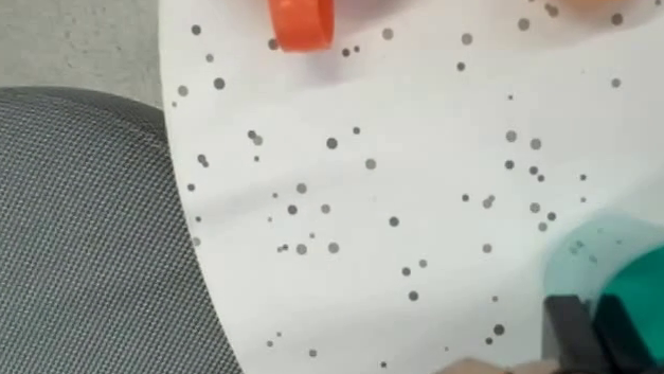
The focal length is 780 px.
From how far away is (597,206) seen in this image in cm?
21.7

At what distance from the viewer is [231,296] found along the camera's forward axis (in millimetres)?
242

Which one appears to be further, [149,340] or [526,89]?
[149,340]

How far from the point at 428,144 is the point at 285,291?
2.45 inches

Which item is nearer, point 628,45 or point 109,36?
point 628,45

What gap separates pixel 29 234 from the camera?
351mm

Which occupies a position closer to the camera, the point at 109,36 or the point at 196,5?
the point at 196,5

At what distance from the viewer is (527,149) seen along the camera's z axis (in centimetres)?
21.9

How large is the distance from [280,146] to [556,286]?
90 millimetres

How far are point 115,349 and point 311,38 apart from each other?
0.663 ft

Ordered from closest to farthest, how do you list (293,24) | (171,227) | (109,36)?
1. (293,24)
2. (171,227)
3. (109,36)

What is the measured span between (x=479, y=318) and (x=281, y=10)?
0.104m

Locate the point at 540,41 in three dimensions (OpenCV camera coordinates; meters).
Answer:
(0.058, -0.041, 0.215)

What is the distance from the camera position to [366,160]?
0.229 meters

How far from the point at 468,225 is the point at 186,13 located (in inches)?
3.90

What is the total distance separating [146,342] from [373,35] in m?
0.185

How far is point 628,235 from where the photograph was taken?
21.6 cm

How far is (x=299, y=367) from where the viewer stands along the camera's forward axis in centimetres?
24.1

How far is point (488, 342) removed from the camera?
8.99 inches

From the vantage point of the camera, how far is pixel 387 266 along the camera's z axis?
0.759 ft

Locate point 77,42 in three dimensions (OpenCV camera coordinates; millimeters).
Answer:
(-249, -141, 850)

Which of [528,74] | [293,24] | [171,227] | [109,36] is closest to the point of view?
[293,24]

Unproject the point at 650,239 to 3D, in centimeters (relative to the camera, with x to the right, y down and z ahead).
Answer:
(9.2, 1.5, 21.3)
